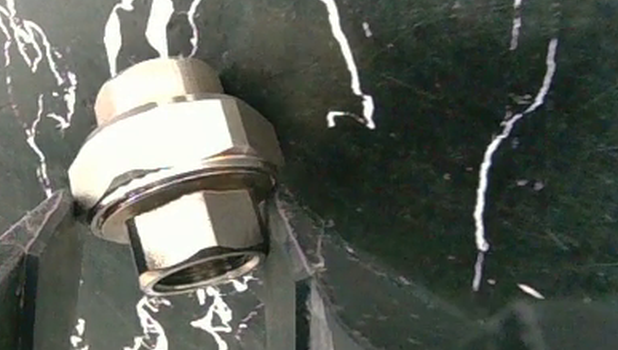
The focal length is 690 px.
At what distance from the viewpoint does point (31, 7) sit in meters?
0.170

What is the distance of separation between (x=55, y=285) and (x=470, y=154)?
80mm

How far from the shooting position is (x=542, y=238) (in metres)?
0.133

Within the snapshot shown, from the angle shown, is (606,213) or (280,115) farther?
(280,115)

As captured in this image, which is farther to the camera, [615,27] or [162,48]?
[162,48]

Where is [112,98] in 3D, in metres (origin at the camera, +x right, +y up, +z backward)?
(-0.042, 0.016, -0.142)

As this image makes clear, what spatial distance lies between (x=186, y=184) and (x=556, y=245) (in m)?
0.068

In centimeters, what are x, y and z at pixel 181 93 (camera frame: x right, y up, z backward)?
(-2.6, 1.7, -13.9)

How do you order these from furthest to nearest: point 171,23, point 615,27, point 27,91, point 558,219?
point 27,91 → point 171,23 → point 558,219 → point 615,27

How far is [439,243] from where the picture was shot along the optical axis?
14.5cm

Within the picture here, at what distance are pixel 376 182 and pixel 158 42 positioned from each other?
0.058 meters

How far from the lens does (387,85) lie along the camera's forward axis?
13.3 centimetres

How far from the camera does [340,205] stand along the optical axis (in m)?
0.152

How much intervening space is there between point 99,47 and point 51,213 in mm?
55

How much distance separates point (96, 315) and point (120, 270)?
0.031 m

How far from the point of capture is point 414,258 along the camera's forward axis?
0.492 ft

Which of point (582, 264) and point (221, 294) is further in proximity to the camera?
point (221, 294)

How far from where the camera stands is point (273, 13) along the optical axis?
0.136 metres

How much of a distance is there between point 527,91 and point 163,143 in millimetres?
65

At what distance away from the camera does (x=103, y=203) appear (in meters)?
0.131

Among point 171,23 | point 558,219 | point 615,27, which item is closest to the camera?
point 615,27

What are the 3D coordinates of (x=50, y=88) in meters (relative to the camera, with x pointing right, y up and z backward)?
(-0.072, 0.024, -0.183)

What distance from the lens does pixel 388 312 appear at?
8.5 centimetres
